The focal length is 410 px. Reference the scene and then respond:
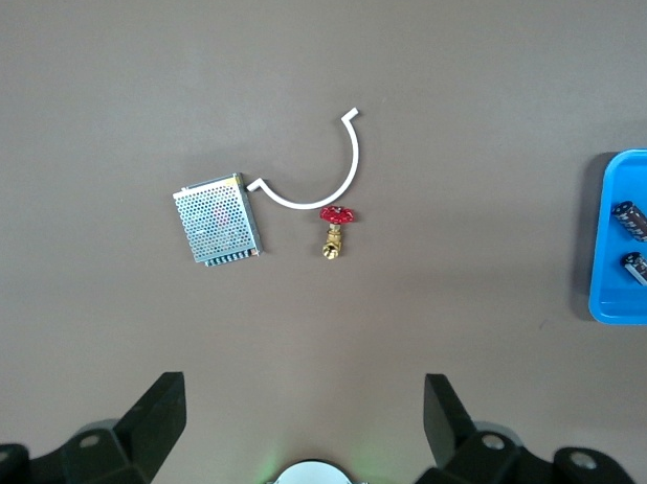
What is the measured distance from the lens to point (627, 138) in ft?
1.917

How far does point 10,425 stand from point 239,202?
0.615m

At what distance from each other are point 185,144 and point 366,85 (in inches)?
11.33

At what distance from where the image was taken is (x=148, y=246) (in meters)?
0.660

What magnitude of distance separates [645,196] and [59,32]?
0.906m

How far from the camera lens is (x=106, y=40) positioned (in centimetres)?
59.9

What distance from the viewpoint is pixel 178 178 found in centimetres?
63.4

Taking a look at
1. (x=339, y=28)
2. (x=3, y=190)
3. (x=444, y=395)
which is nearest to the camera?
(x=444, y=395)

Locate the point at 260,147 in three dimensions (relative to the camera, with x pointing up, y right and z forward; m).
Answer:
(0.143, -0.096, 0.617)

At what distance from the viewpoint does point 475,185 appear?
0.610 meters

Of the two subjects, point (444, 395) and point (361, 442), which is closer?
point (444, 395)

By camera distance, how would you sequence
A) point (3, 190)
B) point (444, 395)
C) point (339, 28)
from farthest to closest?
point (3, 190), point (339, 28), point (444, 395)

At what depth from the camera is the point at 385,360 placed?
26.64 inches

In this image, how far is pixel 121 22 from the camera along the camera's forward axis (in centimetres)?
59.2

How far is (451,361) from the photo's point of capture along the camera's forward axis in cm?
67.0

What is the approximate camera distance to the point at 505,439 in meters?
0.104

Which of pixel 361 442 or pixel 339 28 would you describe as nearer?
pixel 339 28

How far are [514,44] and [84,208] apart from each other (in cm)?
69.9

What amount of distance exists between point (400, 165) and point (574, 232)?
290 mm

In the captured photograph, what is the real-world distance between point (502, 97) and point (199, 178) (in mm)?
468

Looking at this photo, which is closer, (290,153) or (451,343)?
(290,153)

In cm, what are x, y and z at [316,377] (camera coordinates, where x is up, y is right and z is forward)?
(-23.2, -1.2, 69.1)

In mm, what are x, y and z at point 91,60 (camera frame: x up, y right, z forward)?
(272, -346, 606)
